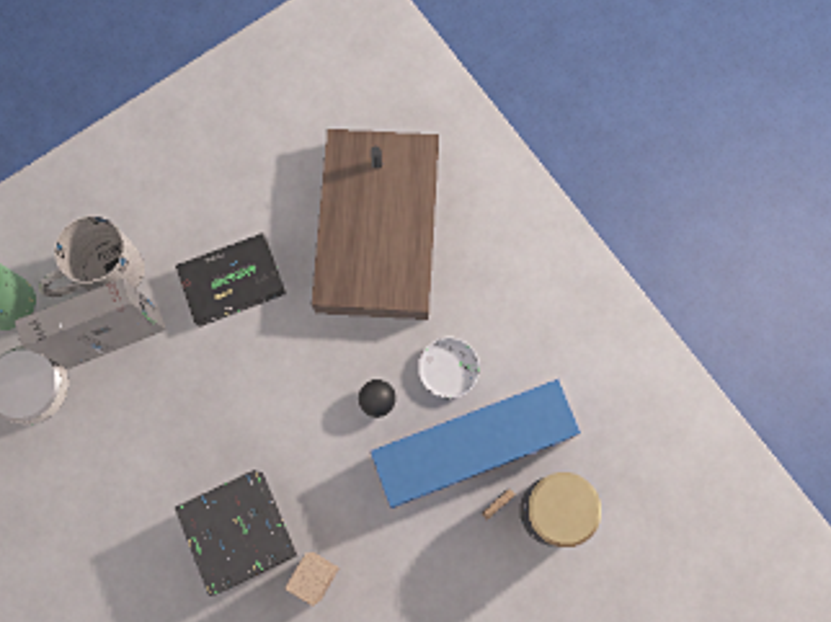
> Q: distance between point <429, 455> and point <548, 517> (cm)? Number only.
14
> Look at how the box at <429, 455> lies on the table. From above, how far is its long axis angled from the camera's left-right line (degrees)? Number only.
21
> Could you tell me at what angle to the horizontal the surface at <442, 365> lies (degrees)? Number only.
1
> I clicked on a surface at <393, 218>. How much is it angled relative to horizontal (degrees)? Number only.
0
